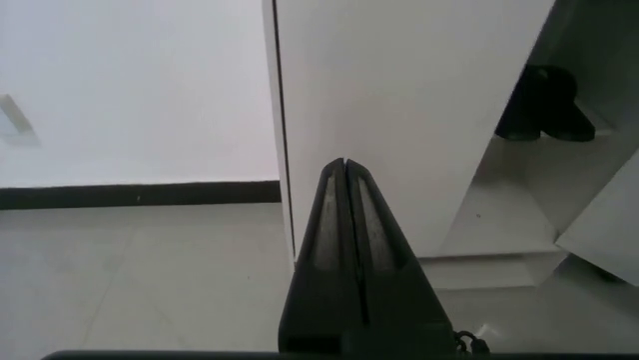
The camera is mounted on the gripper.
Question: How far is the black slippers at (544, 105) from where the picture was taken? Measure in cm. Answer in JSON.
Answer: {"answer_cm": 51.4}

Question: closer to camera: point (228, 306) or point (442, 180)? Answer in JSON.
Answer: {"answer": "point (442, 180)"}

Question: How far is point (78, 244) from me, looking through this camera? Measure in cm. Answer in JSON.
Answer: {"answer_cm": 76.0}

Question: Which is closest to the camera between point (401, 150) and point (58, 116)? Answer in JSON.
Answer: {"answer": "point (401, 150)"}

Question: Tell me how far into the scene point (621, 263) sits, measured from the camera. Measure in cm. Answer in JSON.
Answer: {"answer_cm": 52.9}

